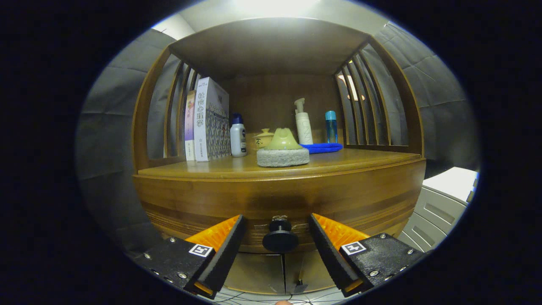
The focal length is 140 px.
Operator: Work out how far the wooden countertop near (360, 163) is from the camera's viewpoint. (Unit: inches) A rough figure will do.
Robot: 6 inches.
Operator: What's the camera's distance to the blue cloth near (323, 148), in inches? A rough figure will do.
Robot: 13 inches.
Operator: how far apart the point at (316, 151) and the blue cloth near (323, 148)
(Unit: inches) A rough figure will do.
Robot: 1 inch.
Operator: Range to the round black knob near (280, 238), in inches? A rough figure will do.
Robot: 4 inches.
Operator: Distance of the blue bottle near (331, 126) from the lens, in inches? A rough figure will do.
Robot: 16 inches.
Operator: Along the viewing direction, how far away is the countertop stand books near (208, 120), in inches? A rough figure will do.
Robot: 12 inches.
Operator: How far into the scene is the pump bottle near (303, 123), counting from the camera, in inches? A rough figure will do.
Robot: 16 inches.
